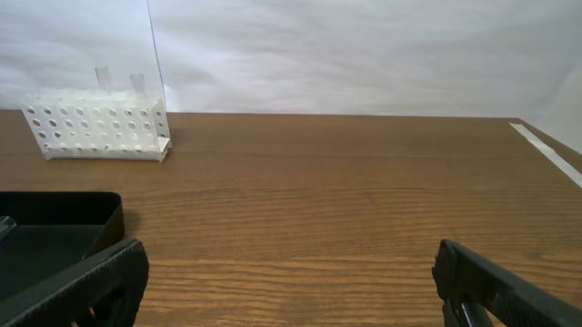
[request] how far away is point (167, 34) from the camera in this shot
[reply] about 21.0 in
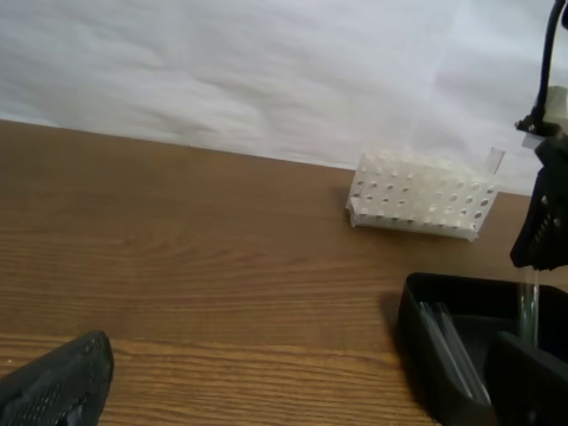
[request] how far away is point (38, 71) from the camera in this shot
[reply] about 21.9 in
